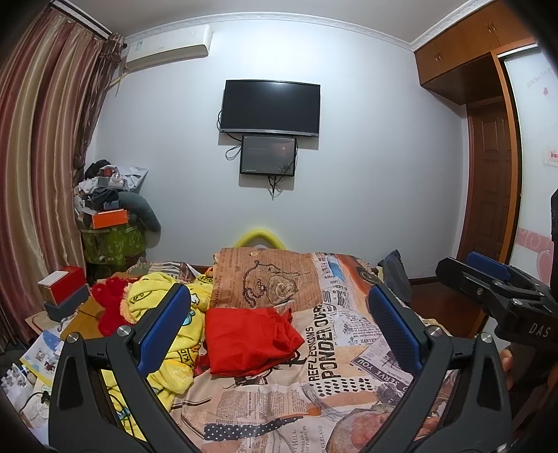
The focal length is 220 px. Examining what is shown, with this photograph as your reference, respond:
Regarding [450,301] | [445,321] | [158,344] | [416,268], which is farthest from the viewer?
[416,268]

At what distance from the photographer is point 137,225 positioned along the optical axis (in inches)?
57.39

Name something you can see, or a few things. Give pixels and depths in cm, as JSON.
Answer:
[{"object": "yellow garment", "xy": [180, 345], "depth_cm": 42.3}]

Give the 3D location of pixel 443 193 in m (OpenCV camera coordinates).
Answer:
(1.647, -0.312, 1.656)

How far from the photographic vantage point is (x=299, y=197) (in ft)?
5.295

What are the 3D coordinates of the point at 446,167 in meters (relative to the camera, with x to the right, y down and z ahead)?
(1.690, -0.571, 1.605)

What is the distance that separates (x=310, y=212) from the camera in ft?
5.389

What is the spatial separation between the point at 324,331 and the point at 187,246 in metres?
1.446

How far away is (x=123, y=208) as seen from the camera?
3.956 ft

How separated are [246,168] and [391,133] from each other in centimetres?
125.2

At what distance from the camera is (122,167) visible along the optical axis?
138.9 centimetres

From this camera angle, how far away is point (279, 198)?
160.8cm

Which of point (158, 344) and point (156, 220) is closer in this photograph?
point (158, 344)

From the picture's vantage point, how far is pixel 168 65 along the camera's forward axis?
1.303m

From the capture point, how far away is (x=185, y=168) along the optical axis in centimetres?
151.9

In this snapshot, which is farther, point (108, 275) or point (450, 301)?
point (450, 301)

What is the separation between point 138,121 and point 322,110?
1.557 meters

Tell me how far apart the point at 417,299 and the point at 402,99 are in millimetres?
1835
